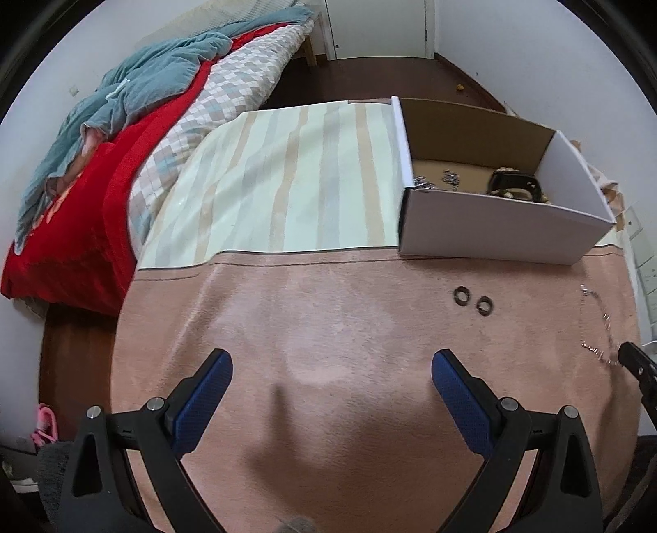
- range to the spot at pixel (308,410) (cm): 14
- depth difference (the spot at pixel (194,242) farther than the spot at pixel (408,427)) (cm): 8
- closest to lens, the spot at pixel (469,204) or the spot at pixel (345,279): spot at pixel (469,204)
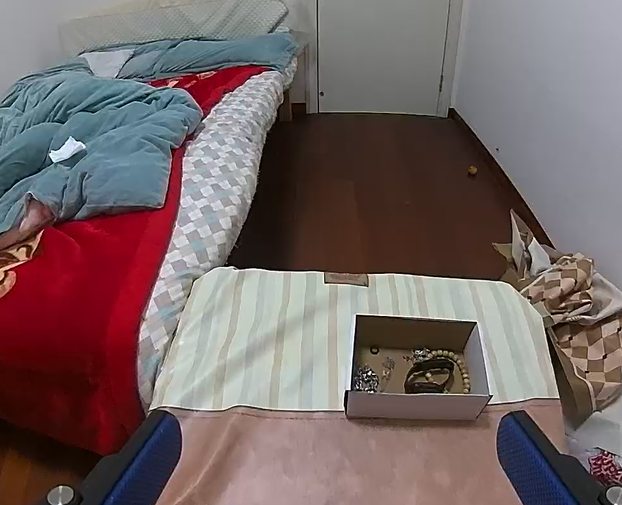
- range to the spot at pixel (323,212) (cm): 159
- depth difference (the spot at pixel (307,172) farther than the spot at pixel (445,442)) (cm): 141
- closest to lens, the spot at pixel (448,443) or the spot at pixel (210,357): spot at pixel (448,443)
